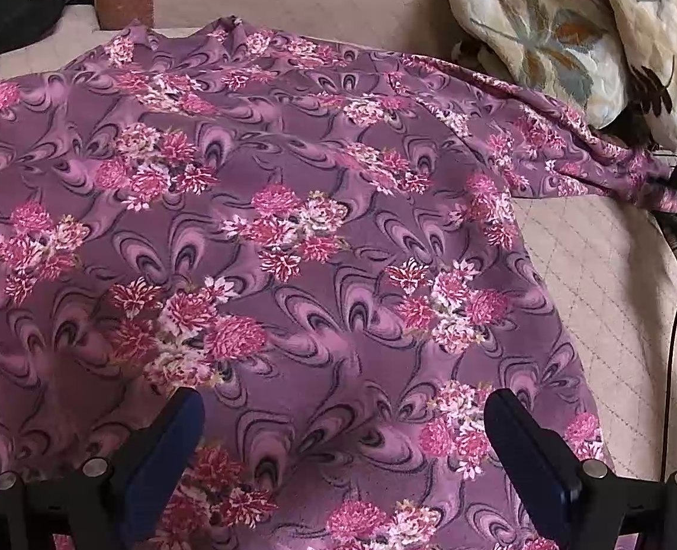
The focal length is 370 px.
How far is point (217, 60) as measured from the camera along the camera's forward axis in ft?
0.865

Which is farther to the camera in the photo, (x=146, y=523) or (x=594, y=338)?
(x=594, y=338)

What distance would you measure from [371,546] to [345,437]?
0.056 m

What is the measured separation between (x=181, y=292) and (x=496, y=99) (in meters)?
0.343

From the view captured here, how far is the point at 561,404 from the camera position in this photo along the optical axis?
186mm

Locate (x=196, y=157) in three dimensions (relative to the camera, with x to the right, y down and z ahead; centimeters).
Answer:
(-8.0, -6.6, 18.8)

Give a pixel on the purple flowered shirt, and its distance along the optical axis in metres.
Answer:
(246,258), 0.181 metres

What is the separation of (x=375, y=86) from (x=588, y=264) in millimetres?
250

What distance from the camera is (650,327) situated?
0.264 meters

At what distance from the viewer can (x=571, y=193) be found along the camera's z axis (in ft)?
1.045

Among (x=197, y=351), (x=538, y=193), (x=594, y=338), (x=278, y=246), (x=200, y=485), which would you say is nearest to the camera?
(x=200, y=485)

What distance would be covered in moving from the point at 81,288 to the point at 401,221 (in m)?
0.188

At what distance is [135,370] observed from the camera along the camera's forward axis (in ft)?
0.466

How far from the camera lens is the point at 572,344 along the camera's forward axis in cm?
20.2

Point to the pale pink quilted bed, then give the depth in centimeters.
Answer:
(607, 258), 29.0 centimeters

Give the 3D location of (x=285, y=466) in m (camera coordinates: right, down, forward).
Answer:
(-0.024, 0.084, 0.145)

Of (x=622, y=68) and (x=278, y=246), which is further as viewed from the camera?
(x=622, y=68)

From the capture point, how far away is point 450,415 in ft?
0.591

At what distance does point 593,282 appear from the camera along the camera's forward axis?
27.2 cm
